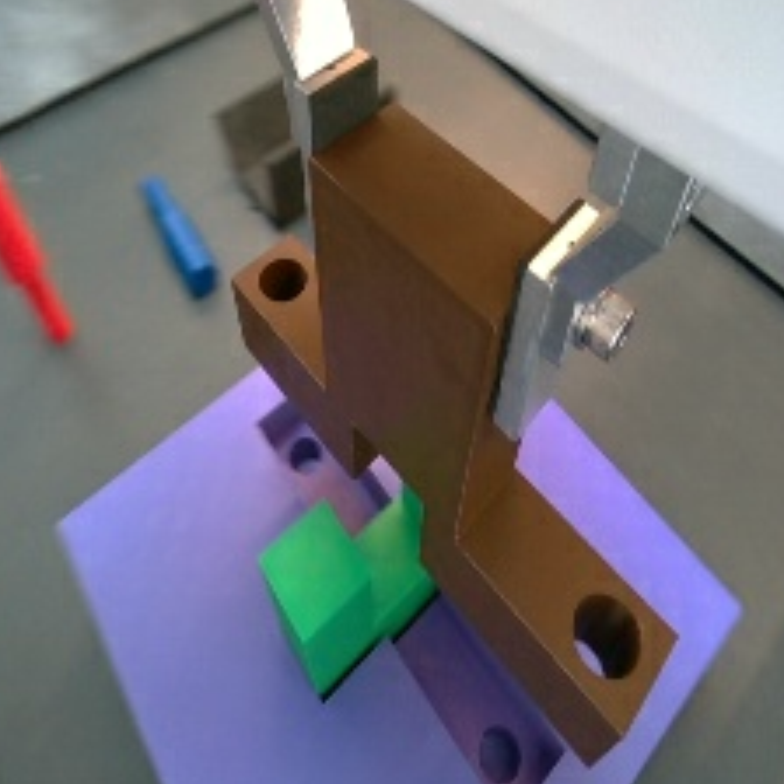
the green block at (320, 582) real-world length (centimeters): 5.7
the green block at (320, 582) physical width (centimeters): 3.2
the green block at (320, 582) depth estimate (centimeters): 19.4
